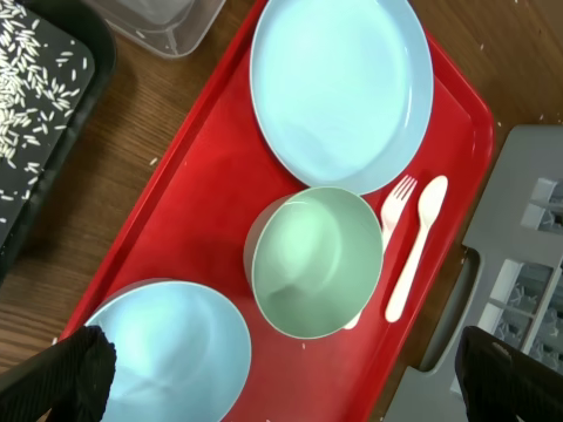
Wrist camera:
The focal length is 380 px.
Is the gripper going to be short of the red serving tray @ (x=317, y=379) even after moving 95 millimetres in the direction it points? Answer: Yes.
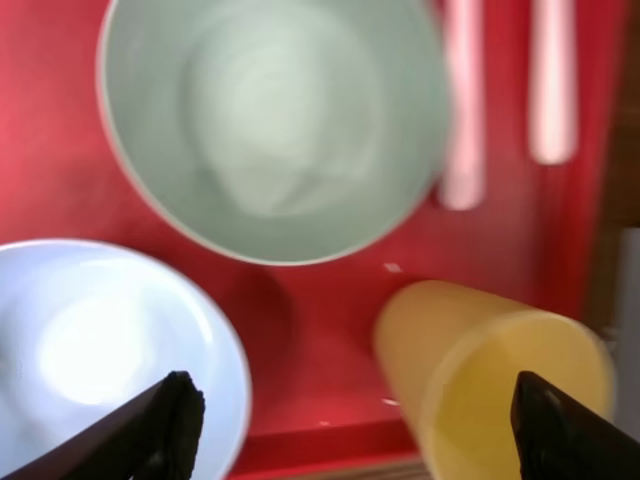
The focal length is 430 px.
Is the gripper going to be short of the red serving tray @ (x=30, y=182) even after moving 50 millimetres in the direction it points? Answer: Yes.
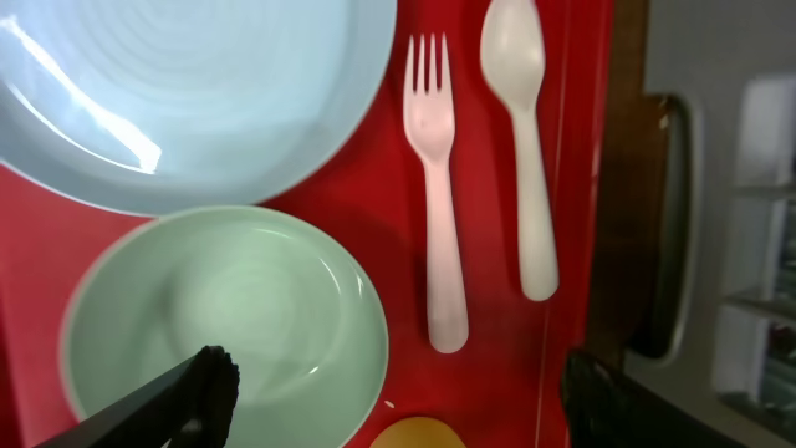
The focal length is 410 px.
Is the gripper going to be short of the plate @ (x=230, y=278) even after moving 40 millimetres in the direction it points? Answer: Yes.
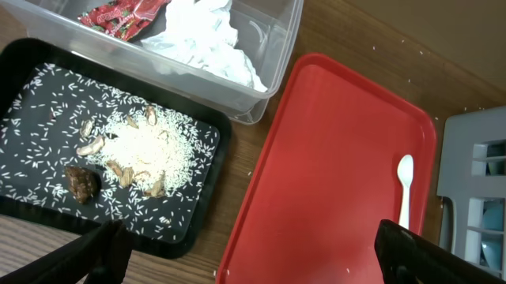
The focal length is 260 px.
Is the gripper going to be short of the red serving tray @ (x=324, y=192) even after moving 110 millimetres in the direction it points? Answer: Yes.
